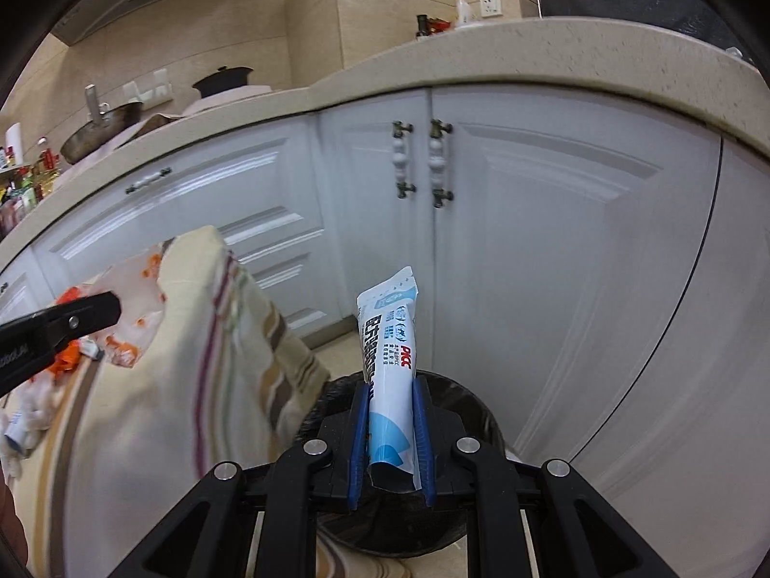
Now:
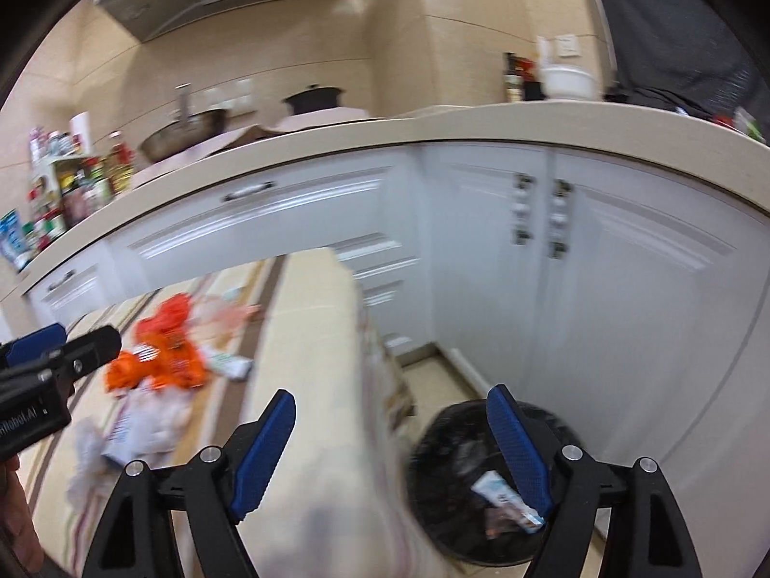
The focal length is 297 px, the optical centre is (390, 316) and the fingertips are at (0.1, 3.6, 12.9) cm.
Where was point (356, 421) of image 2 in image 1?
[167, 392]
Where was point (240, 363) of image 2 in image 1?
[96, 344]
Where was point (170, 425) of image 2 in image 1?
[43, 404]
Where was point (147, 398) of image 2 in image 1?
[31, 381]
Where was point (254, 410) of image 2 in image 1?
[96, 388]
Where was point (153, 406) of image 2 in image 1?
[33, 387]
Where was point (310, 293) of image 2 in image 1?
[174, 270]
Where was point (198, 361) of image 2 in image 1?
[76, 346]
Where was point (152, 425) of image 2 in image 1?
[31, 405]
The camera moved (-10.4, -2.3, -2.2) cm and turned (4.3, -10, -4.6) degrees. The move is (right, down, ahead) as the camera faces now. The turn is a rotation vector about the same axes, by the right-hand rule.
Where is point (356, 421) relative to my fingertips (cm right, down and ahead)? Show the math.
Match in image 1: (167, 392)
Lens distortion: too large to triangulate
Depth ≈ 19.9 cm
Right of the camera ≈ -2.4 cm
Down from the camera ≈ 7.4 cm
From the fingertips = (right, down, depth) − fingertips = (-2.4, 7.4, 19.9) − (0.1, 3.6, 12.9) = (-2.5, 3.8, 7.0) cm
Between the fingers? no
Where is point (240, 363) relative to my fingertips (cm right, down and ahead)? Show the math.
Match in image 1: (96, 344)
Lens distortion: too large to triangulate
Depth ≈ 23.3 cm
Right of the camera ≈ -13.1 cm
Down from the camera ≈ 4.1 cm
From the fingertips = (right, down, depth) − fingertips = (-13.1, 4.1, 23.3) − (0.1, 3.6, 12.9) = (-13.2, 0.5, 10.4) cm
Between the fingers? no
